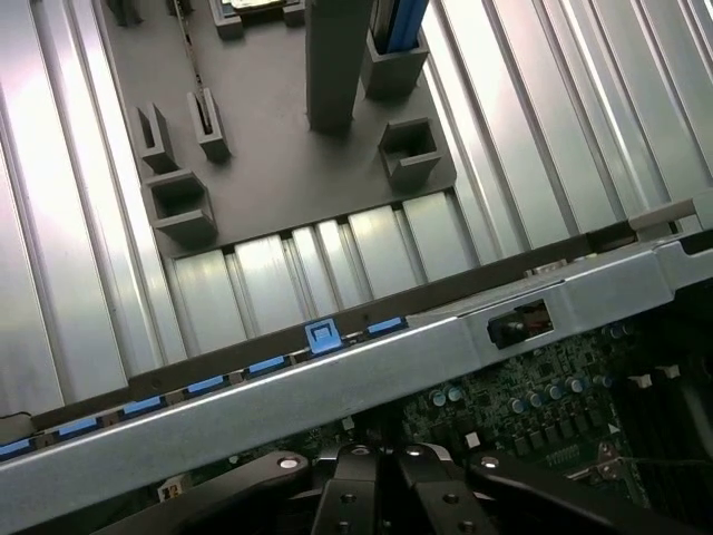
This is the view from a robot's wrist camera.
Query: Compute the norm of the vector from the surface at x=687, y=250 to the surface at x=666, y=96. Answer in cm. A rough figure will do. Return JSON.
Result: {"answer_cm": 26}
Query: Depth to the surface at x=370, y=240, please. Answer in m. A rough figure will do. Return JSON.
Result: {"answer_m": 0.31}
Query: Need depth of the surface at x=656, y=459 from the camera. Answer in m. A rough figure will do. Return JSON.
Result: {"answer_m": 0.28}
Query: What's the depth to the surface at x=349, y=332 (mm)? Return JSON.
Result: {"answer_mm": 280}
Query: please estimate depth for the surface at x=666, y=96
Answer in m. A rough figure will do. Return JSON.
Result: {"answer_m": 0.34}
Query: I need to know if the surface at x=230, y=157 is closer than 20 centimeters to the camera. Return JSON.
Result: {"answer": false}
